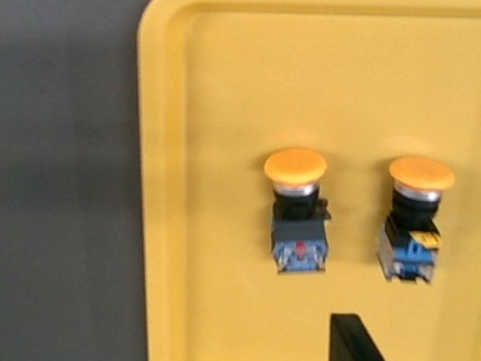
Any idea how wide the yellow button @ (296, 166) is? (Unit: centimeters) 3.9 centimeters
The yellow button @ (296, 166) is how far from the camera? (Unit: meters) 0.362 meters
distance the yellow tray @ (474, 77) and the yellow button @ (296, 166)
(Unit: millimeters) 123 millimeters
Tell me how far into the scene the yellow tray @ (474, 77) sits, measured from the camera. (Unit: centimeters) 35.5 centimeters
